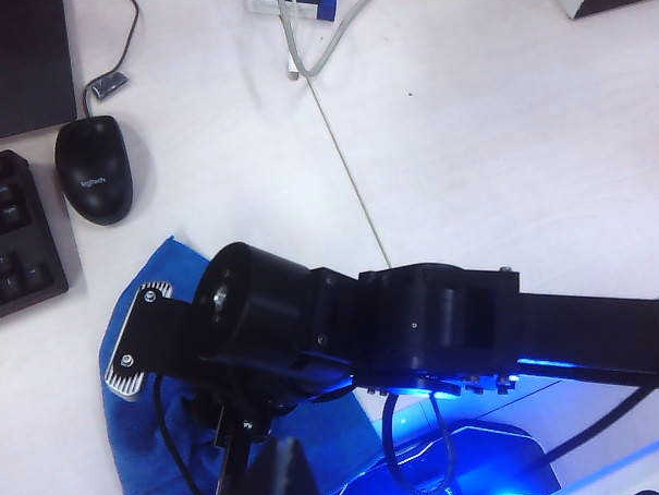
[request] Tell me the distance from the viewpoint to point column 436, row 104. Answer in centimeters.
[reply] 53.5 centimeters
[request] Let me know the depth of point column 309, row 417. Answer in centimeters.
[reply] 41.6 centimeters
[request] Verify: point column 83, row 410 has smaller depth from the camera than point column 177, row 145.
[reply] Yep
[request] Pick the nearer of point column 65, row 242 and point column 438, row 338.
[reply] Point column 438, row 338
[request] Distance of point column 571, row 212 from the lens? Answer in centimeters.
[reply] 50.8 centimeters
